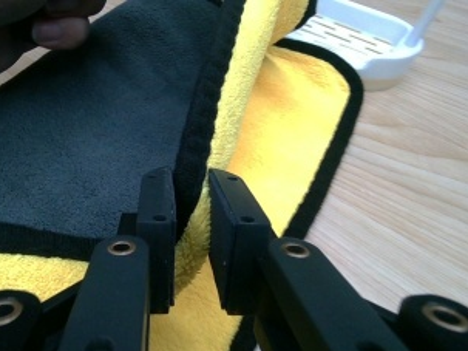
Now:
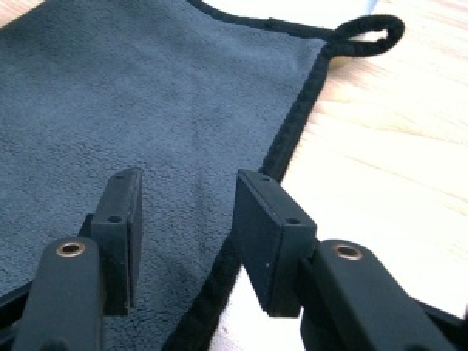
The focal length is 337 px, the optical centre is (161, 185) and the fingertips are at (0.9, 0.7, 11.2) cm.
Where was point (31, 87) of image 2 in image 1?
[85, 99]
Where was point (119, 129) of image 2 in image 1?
[165, 140]
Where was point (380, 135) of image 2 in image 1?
[430, 161]
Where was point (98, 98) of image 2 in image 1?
[144, 112]
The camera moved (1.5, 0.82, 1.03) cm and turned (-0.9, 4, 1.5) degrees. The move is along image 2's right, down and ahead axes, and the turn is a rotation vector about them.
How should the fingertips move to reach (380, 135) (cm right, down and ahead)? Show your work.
In image 1: (430, 161)
Lens distortion: small
Corrected for the turn = (430, 161) rotated by (0.9, -4, -1.5) degrees = (393, 151)
Parallax in y = 151 - 135 = 16 px
Pixels from centre = 151 - 185 = -34 px
Depth = (focal length * move down - pixels from centre * move ahead) / parallax = (337 * 0.82 - (-34) * 1.03) / 16 = (276.34 - (-35.02)) / 16 = 311.36 / 16 = 19.5 cm
Right of the camera = (x - centre x) * depth / focal length = (380 - 161) * 19.5 / 337 = 12.7 cm
Down from the camera = (y - centre y) * depth / focal length = (135 - 185) * 19.5 / 337 = -2.9 cm
From the fingertips = (right, down, depth) - fingertips = (12.7, -2.9, 19.5) - (0.9, 0.7, 11.2) = (11.8, -3.6, 8.3) cm
If I closed now, would that point be between the fingertips? no
